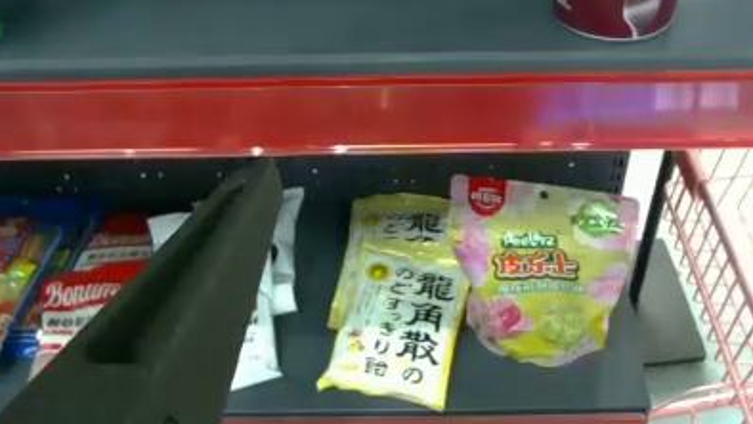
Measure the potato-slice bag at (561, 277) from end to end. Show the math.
Physical size: about 15.3 cm
Endpoints: (460, 265), (624, 285)
Apparent size = sqrt((624 - 460)^2 + (285 - 265)^2) = 165 px
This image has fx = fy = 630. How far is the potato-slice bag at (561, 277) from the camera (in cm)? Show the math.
Distance = focal length * physical size / apparent size = 630 * 15.3 / 165 = 58.4 cm
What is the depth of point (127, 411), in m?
0.069
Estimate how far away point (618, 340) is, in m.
0.667
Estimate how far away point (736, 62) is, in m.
0.318
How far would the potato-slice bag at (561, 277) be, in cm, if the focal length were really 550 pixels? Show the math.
Distance = focal length * physical size / apparent size = 550 * 15.3 / 165 = 51.0 cm
